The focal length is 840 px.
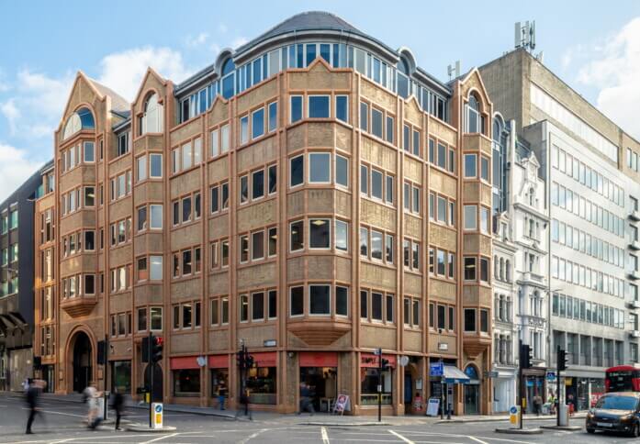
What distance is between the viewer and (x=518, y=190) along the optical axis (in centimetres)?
6278

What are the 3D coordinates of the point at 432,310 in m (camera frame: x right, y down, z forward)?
(6.78, 5.36, 50.72)

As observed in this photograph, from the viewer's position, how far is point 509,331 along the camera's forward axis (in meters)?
59.8

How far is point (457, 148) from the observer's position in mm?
54375

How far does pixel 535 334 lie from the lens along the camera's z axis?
63938 millimetres

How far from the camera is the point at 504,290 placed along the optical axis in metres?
59.3

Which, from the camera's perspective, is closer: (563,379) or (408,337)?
(408,337)

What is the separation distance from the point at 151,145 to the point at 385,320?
20091 mm

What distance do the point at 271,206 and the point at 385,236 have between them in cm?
665

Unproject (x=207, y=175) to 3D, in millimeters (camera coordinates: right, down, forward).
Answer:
(-6867, -2819, 50969)

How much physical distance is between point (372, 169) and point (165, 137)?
15.8 meters

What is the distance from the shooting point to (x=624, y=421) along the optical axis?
107ft

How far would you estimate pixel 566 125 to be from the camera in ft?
251

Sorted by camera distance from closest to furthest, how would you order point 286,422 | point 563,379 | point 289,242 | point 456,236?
point 286,422
point 289,242
point 456,236
point 563,379

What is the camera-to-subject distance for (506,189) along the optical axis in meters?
61.9

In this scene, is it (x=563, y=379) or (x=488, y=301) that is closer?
(x=488, y=301)

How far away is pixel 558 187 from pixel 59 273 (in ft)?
134

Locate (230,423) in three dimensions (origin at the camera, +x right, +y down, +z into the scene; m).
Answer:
(-3.90, 8.74, 36.34)

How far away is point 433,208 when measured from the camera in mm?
51781

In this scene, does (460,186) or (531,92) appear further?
(531,92)

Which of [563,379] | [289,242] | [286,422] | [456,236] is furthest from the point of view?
[563,379]

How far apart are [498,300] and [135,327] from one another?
24.8 m

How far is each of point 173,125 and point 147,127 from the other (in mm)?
2823
